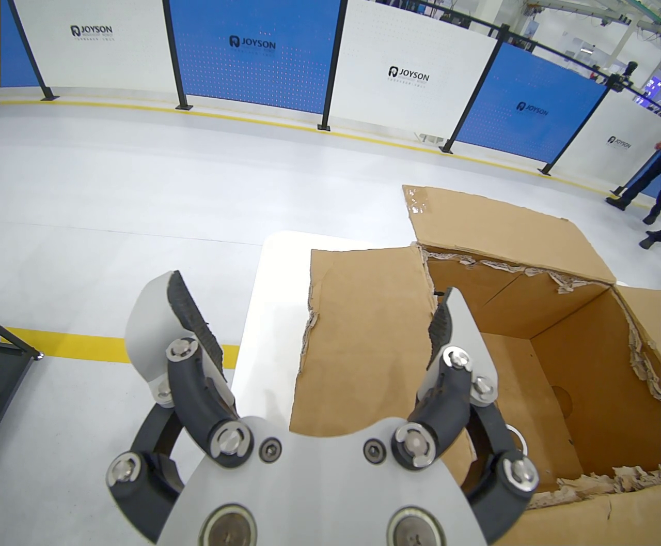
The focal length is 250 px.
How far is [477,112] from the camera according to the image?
2.445 m

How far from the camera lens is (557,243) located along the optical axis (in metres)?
0.330

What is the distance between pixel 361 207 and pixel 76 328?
1674 mm

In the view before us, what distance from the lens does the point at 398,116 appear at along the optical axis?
2488mm

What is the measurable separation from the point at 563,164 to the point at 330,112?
116.53 inches

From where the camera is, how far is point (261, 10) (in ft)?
6.064

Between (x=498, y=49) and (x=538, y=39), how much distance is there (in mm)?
388

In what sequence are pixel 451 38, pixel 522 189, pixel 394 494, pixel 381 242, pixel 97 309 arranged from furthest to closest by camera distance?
pixel 522 189, pixel 451 38, pixel 381 242, pixel 97 309, pixel 394 494

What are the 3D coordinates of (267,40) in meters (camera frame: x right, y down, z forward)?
(-0.456, -2.046, 2.005)

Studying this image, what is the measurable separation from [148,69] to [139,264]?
2.173m

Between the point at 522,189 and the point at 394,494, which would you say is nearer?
the point at 394,494

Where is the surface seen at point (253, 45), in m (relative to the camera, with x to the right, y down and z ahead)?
(-0.577, -2.018, 2.025)

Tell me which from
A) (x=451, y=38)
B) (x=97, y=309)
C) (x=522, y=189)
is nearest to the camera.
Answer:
(x=97, y=309)

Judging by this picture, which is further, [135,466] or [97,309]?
[97,309]

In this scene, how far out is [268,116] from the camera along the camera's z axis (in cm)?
247.8

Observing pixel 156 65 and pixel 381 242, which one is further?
pixel 156 65

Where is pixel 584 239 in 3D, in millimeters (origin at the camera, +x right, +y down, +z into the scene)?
(410, -61, 354)

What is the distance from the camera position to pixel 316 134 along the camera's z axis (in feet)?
8.015

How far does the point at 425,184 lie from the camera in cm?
219.4

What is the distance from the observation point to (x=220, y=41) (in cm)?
198.6

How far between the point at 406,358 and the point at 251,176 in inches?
73.55

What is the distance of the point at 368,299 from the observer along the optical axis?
7.40 inches

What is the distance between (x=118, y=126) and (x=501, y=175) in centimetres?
379.8
